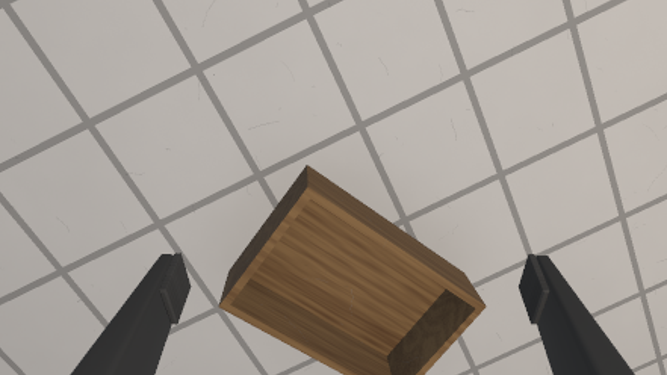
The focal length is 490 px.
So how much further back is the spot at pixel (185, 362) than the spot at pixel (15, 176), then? Approximately 1.5 inches
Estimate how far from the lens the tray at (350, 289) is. Approximately 10.9 inches
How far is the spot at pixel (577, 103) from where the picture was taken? Approximately 10.0 inches
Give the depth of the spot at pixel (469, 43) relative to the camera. Approximately 9.5 inches
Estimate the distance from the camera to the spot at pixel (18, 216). Approximately 10.1 inches
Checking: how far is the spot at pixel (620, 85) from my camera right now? Approximately 9.9 inches
